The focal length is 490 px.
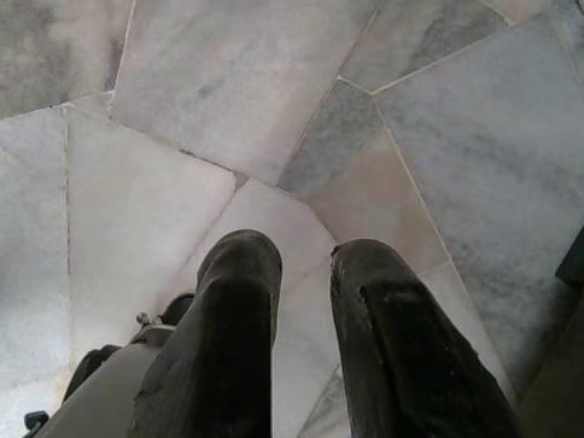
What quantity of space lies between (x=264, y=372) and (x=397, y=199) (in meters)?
0.61

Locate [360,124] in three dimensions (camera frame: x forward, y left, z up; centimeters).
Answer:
(65.1, -8.9, 12.5)

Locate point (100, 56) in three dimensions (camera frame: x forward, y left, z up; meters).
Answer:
(0.600, 0.242, 0.205)

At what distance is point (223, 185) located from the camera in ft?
2.05

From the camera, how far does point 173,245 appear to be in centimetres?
62.0

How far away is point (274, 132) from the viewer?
0.63 m

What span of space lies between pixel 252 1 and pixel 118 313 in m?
0.44

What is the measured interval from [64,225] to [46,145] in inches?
4.01

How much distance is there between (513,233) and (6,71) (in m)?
0.70

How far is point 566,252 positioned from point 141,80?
0.63 m

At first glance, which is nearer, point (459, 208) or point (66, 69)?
point (66, 69)

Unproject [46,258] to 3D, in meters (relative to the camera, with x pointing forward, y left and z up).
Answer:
(0.598, 0.314, -0.051)

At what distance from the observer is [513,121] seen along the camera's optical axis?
68.4 cm

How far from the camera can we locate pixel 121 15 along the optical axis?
607 millimetres

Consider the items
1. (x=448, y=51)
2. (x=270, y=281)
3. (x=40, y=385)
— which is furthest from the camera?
(x=448, y=51)

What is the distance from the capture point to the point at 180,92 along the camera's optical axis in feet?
2.02

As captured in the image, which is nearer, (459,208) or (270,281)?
(270,281)

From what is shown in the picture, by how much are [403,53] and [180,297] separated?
441 mm

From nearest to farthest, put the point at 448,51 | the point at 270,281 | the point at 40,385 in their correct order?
1. the point at 270,281
2. the point at 40,385
3. the point at 448,51

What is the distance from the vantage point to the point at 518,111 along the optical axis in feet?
2.25

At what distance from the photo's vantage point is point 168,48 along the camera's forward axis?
24.20 inches

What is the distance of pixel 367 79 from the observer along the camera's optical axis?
0.65m

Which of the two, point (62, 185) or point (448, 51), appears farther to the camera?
point (448, 51)
